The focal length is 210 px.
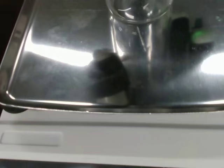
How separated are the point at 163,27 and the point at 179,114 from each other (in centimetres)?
6.1

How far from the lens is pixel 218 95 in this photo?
118 millimetres

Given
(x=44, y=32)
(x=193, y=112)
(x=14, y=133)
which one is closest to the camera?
(x=193, y=112)

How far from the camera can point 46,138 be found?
0.13 meters

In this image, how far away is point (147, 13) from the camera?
6.18 inches

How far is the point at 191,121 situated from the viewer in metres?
0.13

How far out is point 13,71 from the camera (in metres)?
0.14

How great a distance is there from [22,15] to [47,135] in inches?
3.78

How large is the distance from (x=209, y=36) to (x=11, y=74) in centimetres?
13.1

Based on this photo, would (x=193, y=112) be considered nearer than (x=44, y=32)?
Yes

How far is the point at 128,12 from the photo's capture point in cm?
16.0

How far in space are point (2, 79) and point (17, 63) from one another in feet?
0.05

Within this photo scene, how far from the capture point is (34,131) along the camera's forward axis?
0.447 ft

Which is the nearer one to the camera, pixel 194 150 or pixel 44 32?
pixel 194 150

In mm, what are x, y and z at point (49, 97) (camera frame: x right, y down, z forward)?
(-39, 8, 131)

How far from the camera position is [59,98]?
0.425 ft

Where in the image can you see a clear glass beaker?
(139,10)

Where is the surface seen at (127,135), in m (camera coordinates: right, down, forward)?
(0.009, 0.030, 0.128)
